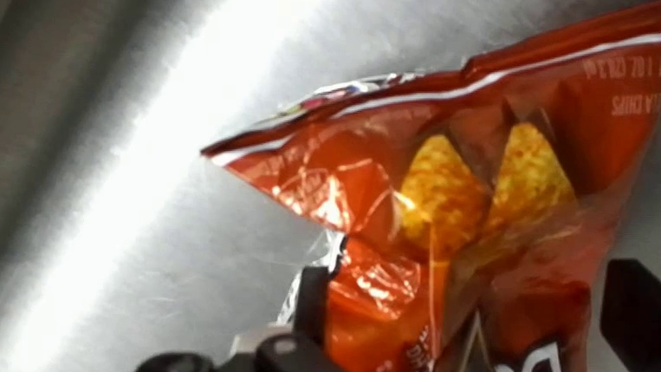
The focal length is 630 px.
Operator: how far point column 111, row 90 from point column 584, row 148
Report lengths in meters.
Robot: 0.156 meters
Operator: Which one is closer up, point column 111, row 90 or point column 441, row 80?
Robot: point column 441, row 80
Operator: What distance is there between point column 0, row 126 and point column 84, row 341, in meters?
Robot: 0.089 meters
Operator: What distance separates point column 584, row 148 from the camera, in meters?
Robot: 0.159 meters
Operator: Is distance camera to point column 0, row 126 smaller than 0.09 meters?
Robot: no
